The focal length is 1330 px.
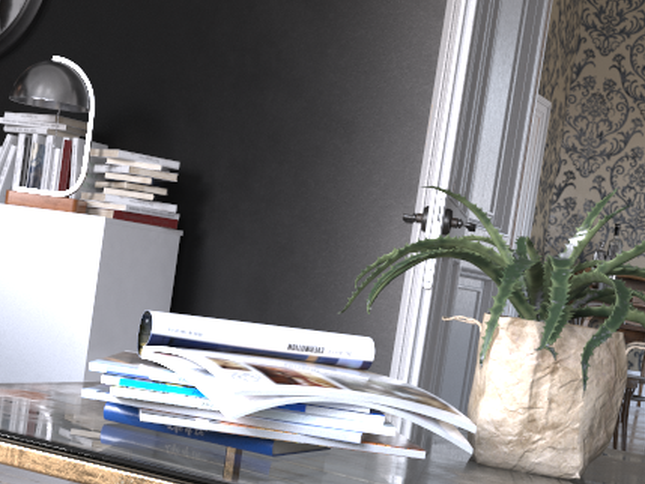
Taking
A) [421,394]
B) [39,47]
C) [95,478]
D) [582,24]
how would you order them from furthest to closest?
[582,24], [39,47], [421,394], [95,478]

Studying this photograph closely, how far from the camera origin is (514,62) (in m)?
5.50

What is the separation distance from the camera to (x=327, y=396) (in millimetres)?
1440

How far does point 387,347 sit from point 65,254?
1.26 metres

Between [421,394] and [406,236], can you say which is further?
[406,236]

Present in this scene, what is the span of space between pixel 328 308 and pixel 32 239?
1.17 metres

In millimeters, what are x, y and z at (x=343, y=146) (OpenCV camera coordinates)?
(77, -364, 5221)

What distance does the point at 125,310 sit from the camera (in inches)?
199

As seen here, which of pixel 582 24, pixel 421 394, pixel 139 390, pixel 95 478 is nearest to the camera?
pixel 95 478

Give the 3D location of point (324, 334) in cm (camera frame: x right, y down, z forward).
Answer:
(0, 12, 172)

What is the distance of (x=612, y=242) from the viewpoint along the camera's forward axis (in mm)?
12148

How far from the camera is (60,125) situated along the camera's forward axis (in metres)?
5.38

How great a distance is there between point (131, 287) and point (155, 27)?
1192 mm

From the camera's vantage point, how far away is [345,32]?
207 inches

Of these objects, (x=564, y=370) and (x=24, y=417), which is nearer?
(x=24, y=417)

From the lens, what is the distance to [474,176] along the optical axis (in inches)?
201

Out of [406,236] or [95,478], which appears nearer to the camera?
[95,478]

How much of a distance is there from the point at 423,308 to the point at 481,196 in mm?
1493

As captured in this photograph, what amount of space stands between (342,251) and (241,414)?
3801 millimetres

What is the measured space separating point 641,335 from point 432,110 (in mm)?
2285

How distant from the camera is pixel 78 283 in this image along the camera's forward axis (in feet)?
16.0

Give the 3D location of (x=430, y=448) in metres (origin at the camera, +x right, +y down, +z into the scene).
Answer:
(0.15, 0.28, 1.82)

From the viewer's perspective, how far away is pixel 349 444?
4.81 ft
